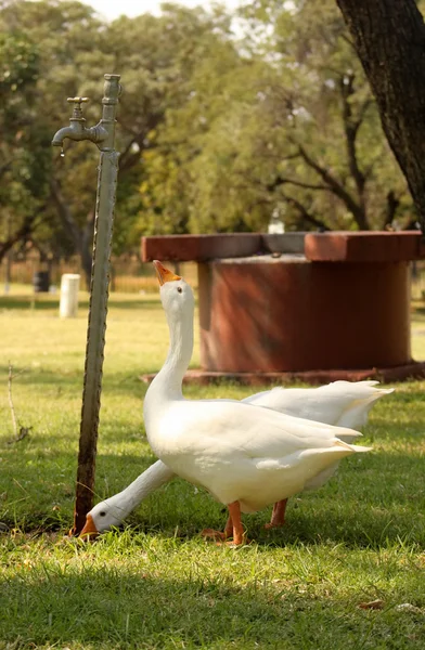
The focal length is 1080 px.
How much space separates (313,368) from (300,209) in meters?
20.7

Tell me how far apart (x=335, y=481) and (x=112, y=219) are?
7.32 feet

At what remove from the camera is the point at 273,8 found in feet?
92.2

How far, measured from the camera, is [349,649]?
348cm

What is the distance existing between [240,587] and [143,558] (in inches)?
21.9

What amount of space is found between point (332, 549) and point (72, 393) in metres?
6.11

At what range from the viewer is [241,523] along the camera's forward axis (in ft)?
15.5

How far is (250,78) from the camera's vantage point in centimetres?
2872

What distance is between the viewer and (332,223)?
3344 centimetres

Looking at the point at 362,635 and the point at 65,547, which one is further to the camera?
the point at 65,547

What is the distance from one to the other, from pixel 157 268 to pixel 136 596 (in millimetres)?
1674

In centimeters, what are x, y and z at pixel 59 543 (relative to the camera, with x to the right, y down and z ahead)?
(-68, 97, 480)

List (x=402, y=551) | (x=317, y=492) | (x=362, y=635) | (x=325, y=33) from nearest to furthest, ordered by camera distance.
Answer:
(x=362, y=635) < (x=402, y=551) < (x=317, y=492) < (x=325, y=33)

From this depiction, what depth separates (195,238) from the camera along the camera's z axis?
35.2ft

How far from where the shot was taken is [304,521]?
205 inches

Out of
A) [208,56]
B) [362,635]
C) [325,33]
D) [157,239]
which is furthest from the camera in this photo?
[208,56]

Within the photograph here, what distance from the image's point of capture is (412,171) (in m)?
7.57

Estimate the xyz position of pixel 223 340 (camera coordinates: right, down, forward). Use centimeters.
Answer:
(12, 16, 1091)

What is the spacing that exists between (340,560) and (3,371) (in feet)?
29.9

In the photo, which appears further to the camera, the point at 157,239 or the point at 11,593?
the point at 157,239

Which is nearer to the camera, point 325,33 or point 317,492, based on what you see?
point 317,492

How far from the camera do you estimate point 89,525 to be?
4.89 m

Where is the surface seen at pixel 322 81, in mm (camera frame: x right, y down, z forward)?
(2847, -6298, 27844)
